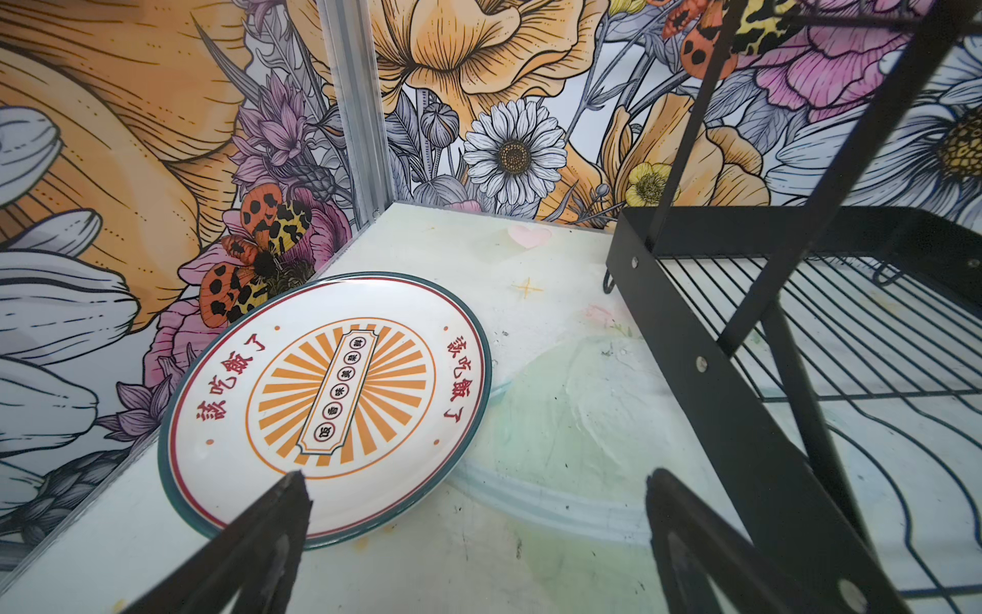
In the image, the sideways direction toward the floral plate near x=342, y=385 for the gripper is left.
With respect to the fingertips, the rack near x=768, y=303 shows up on the right side of the frame.
Judged by distance to the camera, the rack near x=768, y=303 versus the floral plate near x=342, y=385 is closer.
